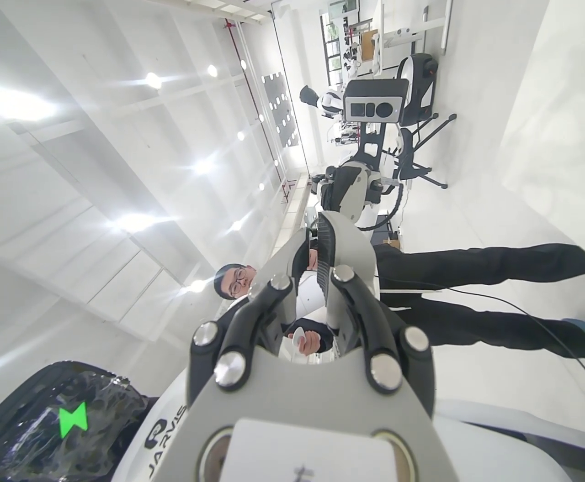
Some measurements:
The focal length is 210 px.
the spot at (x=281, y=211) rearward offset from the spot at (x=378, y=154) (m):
6.0
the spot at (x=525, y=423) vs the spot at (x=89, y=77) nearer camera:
spot at (x=525, y=423)
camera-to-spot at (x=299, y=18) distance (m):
4.8
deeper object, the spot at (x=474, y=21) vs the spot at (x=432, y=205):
spot at (x=432, y=205)
